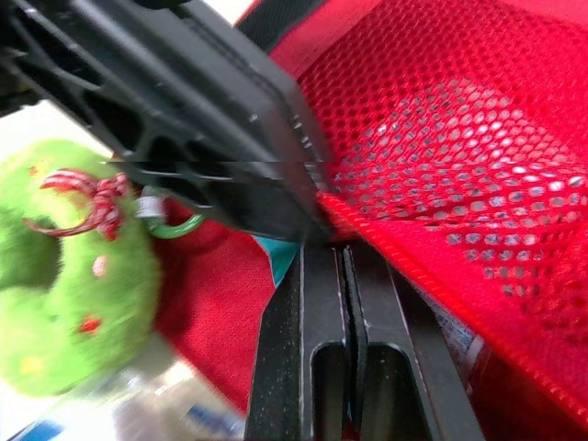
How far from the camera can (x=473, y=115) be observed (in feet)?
0.353

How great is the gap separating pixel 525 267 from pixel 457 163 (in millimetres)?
33

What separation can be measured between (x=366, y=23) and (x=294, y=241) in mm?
88

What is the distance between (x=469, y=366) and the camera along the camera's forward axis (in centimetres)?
7.7

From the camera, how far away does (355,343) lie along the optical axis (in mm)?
61

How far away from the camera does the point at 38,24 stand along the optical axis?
0.059 metres

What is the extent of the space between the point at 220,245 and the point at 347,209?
60 millimetres

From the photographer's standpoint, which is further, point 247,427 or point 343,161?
point 343,161

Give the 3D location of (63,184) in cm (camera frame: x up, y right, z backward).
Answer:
(1.1, -7.0, -10.7)

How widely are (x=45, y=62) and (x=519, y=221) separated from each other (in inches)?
4.11

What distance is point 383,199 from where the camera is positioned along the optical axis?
9.3cm

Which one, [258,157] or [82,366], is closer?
[258,157]

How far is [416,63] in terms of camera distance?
115 millimetres

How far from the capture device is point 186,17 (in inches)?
2.52

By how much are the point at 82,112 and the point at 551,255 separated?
0.104 meters

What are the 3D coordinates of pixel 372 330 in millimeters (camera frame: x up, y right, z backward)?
(-18, 13, -59)

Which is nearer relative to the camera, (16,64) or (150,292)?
(16,64)

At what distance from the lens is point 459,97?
111mm

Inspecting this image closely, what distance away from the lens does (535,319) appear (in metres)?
0.075

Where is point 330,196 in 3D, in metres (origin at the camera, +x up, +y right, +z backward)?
(0.005, 0.007, -0.071)

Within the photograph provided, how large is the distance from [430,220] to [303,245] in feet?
0.110
